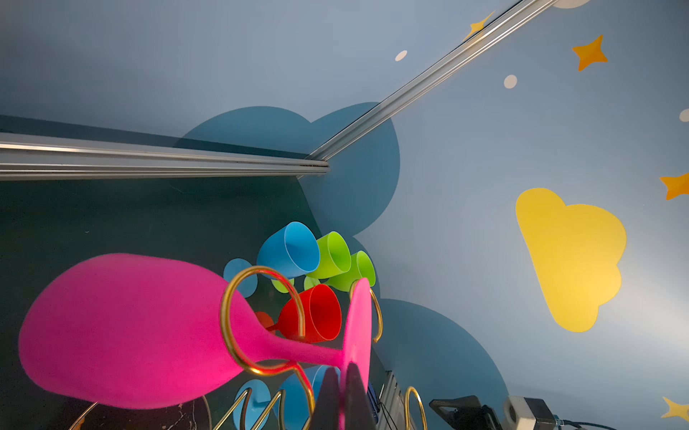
**Question:** How far back from the lens is the surface at <477, 272> in cm? A rough figure will do. Number only.
**Answer:** 67

**Question:** How far is the surface at <170, 416> from where the picture was taken in cm? A rough figure will do. Number only.
**Answer:** 29

**Question:** So which is further, the surface at <281, 40> or the surface at <541, 162>?
**Answer:** surface at <541, 162>

**Question:** Find out if the surface at <316, 30> is farther than 60 cm from the camera
**Answer:** no

**Question:** Can you estimate how far the surface at <524, 299> is from the surface at <316, 30> in cm? A rough figure will do. Number only.
**Answer:** 73

**Question:** How far away from the viewer does the surface at <524, 299> sit in cm? A rough figure will do. Number only.
**Answer:** 64

**Question:** What depth does the camera see the surface at <605, 259> at in cm? A rough figure will do. Number only.
**Answer:** 55

